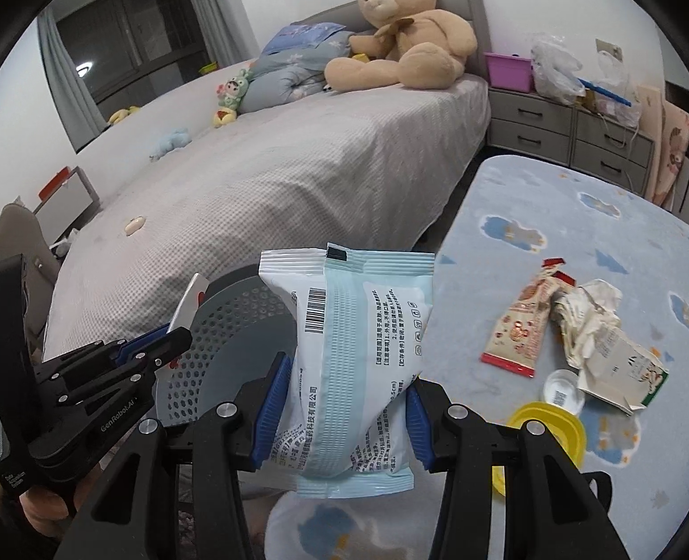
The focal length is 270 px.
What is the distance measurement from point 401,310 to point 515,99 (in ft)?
4.747

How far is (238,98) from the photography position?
126.8 centimetres

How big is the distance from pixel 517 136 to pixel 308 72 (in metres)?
1.131

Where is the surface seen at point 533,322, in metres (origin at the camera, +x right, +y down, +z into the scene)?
(0.152, 0.032, 0.180)

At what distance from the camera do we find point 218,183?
42.5cm

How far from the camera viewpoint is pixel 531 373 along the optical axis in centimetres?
17.0

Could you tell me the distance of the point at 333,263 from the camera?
0.107 meters

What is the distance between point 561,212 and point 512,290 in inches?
7.35

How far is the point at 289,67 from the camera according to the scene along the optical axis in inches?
43.64

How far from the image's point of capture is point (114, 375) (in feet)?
0.343

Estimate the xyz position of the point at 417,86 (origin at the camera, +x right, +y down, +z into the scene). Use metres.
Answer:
(0.257, -0.688, 0.768)

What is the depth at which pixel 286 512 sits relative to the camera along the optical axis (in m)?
0.141

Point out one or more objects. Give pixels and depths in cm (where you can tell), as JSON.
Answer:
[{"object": "torn carton", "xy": [627, 371]}, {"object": "basket", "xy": [226, 316], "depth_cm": 35.1}, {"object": "card", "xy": [191, 299], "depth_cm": 19.9}, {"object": "clear lid", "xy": [562, 388]}, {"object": "yellow lid", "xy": [551, 424]}, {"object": "cloud-patterned tablecloth", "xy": [541, 206], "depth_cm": 30.2}]

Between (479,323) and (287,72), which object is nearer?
(479,323)

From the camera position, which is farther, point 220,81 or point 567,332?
point 220,81

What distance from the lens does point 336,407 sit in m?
0.080

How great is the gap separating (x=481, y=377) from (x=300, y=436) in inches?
6.35

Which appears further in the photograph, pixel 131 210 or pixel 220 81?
pixel 220 81
